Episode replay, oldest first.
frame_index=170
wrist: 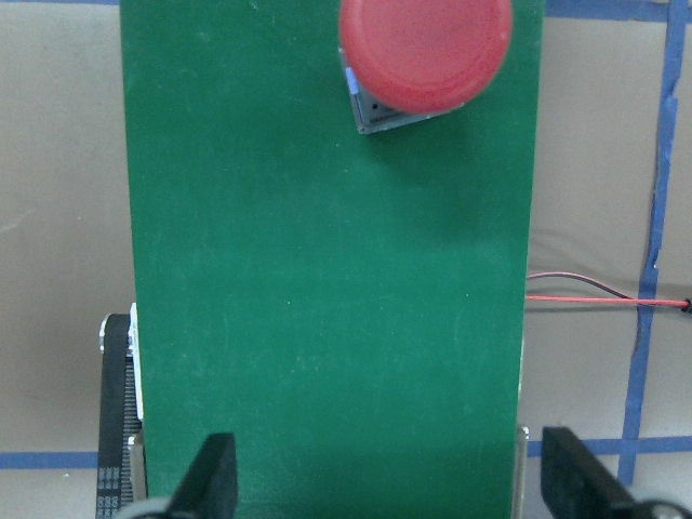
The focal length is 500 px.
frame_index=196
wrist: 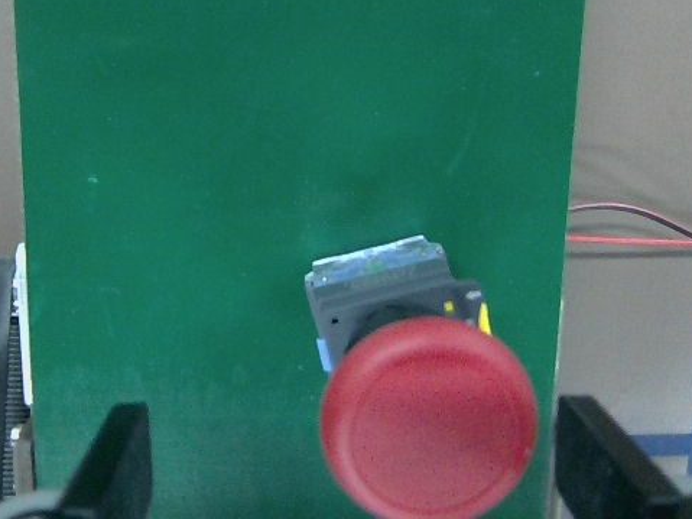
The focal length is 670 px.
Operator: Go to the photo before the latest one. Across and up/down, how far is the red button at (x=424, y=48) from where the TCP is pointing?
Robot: Right by 0.7 centimetres, up by 11.4 centimetres.
